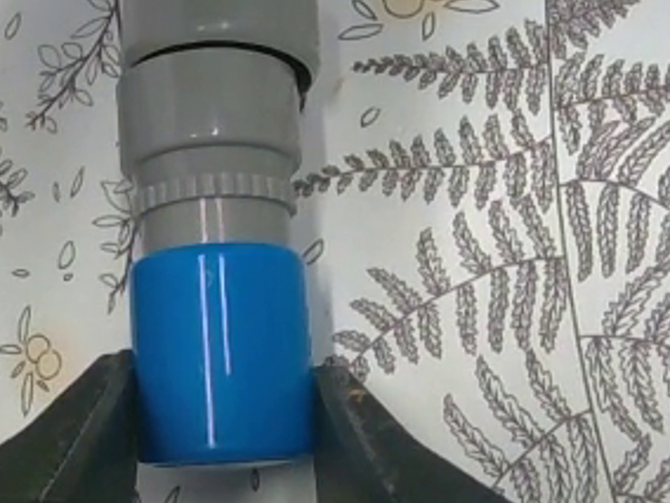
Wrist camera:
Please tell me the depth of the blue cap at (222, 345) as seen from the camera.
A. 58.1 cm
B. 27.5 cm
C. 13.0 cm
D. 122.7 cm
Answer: C.
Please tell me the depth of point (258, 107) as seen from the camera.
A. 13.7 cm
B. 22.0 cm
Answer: A.
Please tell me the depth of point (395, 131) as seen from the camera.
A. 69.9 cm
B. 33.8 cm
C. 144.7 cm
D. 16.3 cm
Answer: D.
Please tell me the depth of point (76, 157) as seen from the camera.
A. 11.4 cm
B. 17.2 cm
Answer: B.
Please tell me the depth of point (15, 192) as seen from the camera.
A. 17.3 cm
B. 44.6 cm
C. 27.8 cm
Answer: A.
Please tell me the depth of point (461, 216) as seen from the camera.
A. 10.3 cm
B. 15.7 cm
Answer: B.
